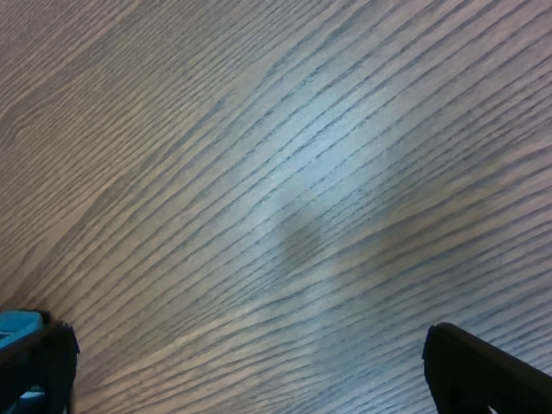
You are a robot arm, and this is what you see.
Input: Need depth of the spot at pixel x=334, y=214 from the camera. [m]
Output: Approx. 0.232 metres
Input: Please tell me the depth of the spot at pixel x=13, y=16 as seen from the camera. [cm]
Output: Approx. 27.4 centimetres
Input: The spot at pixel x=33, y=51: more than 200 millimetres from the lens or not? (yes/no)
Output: Yes
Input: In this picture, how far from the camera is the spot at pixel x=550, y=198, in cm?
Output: Approx. 20.7 centimetres
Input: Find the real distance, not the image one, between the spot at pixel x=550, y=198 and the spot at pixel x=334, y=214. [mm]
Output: Approx. 113 millimetres
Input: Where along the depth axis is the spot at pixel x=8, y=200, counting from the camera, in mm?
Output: Approx. 287 millimetres
